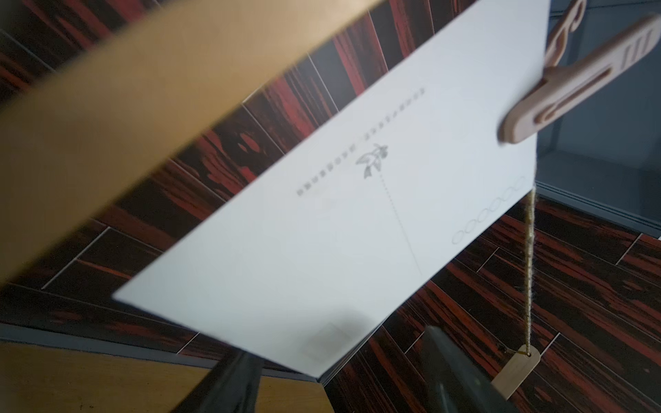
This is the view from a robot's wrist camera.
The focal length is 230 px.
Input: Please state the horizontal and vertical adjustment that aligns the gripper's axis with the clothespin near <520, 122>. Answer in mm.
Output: Move the gripper 68 millimeters to the right and 76 millimeters up.
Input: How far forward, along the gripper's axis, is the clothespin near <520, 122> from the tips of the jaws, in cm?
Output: Something like 2.9 centimeters.
